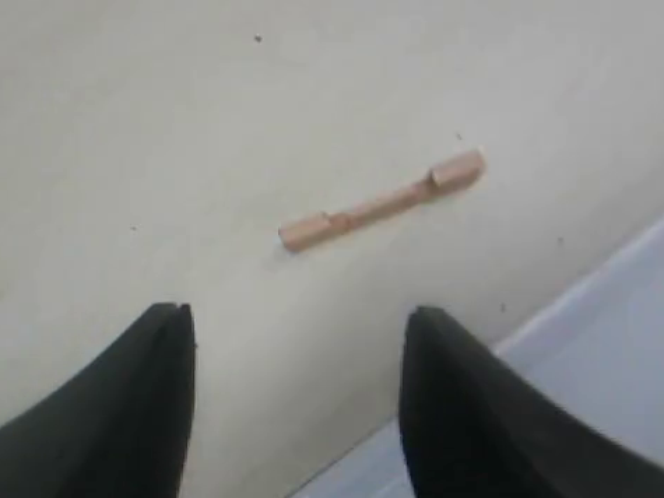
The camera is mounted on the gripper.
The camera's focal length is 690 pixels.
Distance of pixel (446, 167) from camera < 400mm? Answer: yes
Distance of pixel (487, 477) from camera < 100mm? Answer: yes
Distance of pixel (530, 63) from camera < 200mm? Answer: no
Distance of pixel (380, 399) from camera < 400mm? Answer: yes
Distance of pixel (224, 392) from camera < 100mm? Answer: no
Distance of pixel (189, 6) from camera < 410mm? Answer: yes
